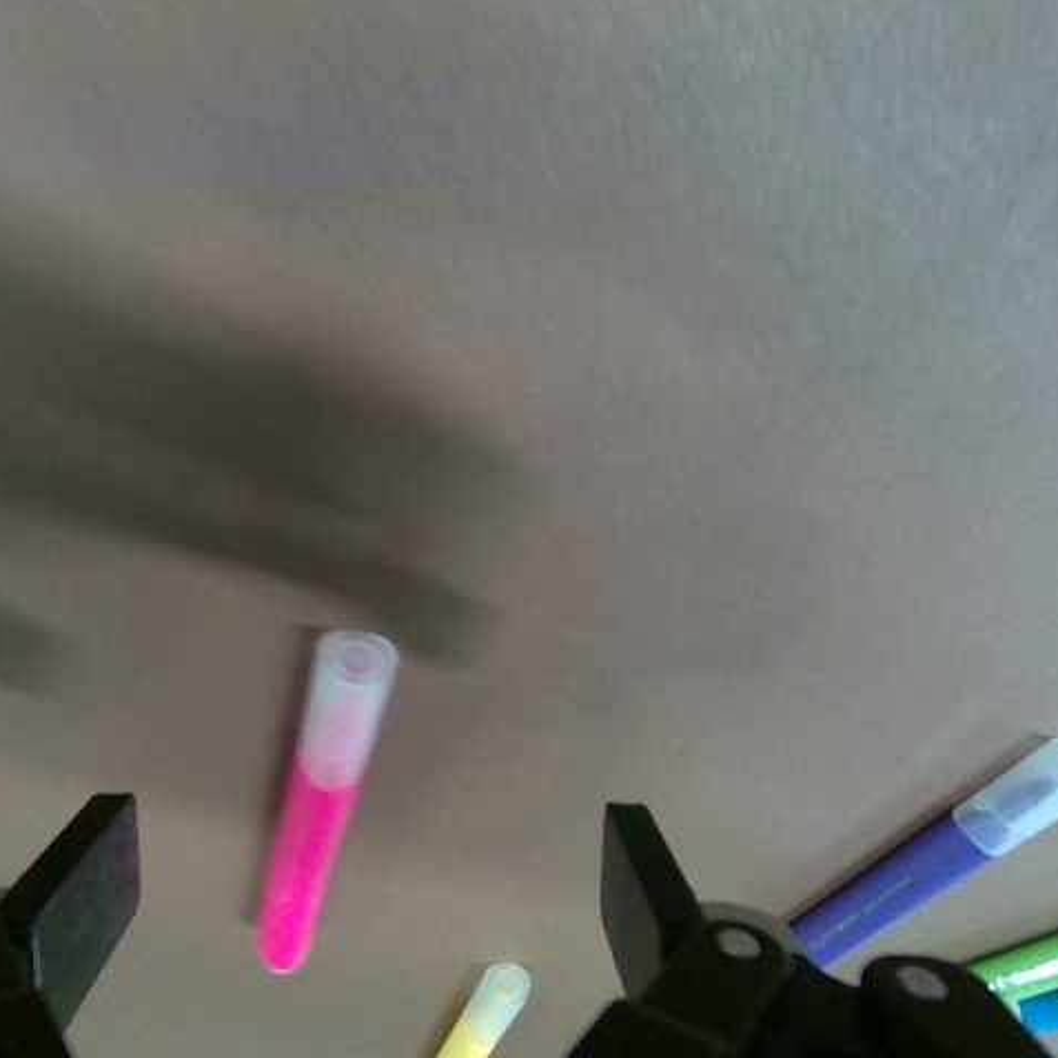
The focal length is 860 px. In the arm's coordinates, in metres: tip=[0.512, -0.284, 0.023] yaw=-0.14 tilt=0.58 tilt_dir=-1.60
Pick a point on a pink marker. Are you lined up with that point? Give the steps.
Pink marker: pixel (355, 664)
Where the gripper would land: (365, 764)
Gap right in the image: about 0.000 m
Gap up in the image: about 0.027 m
Image right, in the arm's axes = (cos(yaw), sin(yaw)) = (cos(-0.14), sin(-0.14)) = (0.990, -0.140)
Image up, in the arm's axes = (-sin(yaw), cos(yaw)) = (0.140, 0.990)
Move = gap right * image right + gap up * image up = 0.000 * (0.990, -0.140) + 0.027 * (0.140, 0.990) = (0.004, 0.027) m
Target = tip + move = (0.512, -0.284) + (0.004, 0.027) = (0.516, -0.257) m
Length of the move = sqrt(0.004^2 + 0.027^2) = 0.027 m
Lined up (within 0.02 m)? 0.027 >= 0.02, so no
